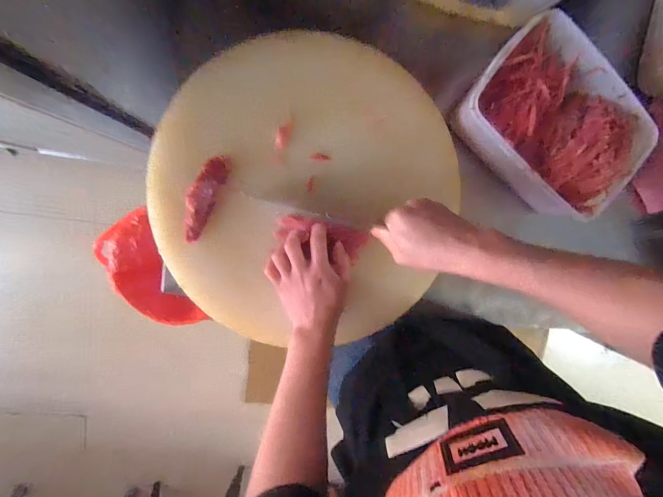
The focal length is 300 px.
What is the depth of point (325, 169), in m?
0.390
